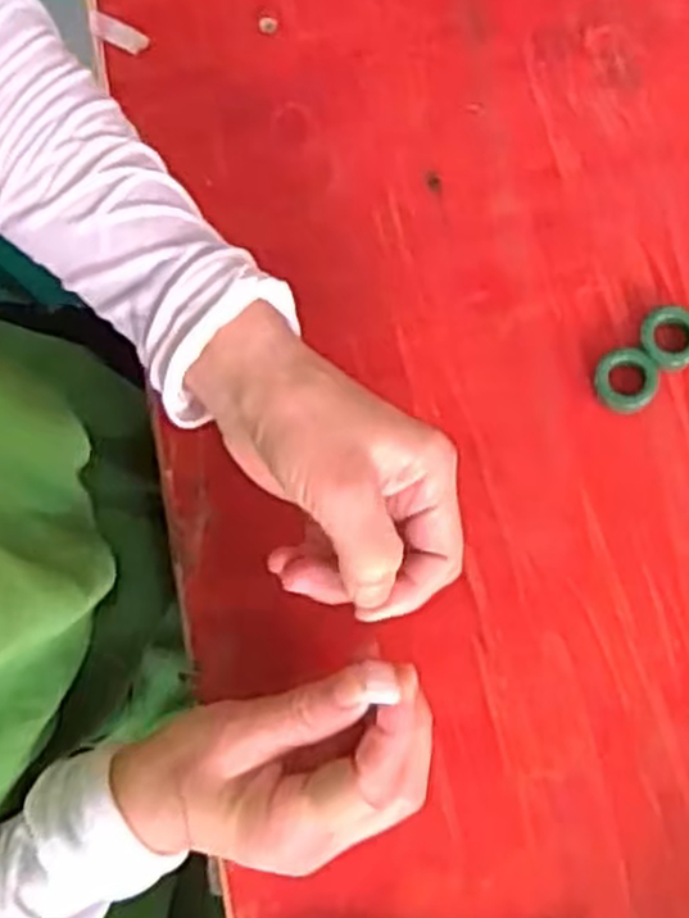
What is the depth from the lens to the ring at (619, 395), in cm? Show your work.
Edges: (592, 378), (659, 378)
Actual span parallel to the image plane ~ 3.3 cm
Span in the image = 659 - 592 = 67 px
Focal length ~ 980 px
Depth = focal length * actual span / span in the image = 980 * 3.3 / 67 = 48.3 cm
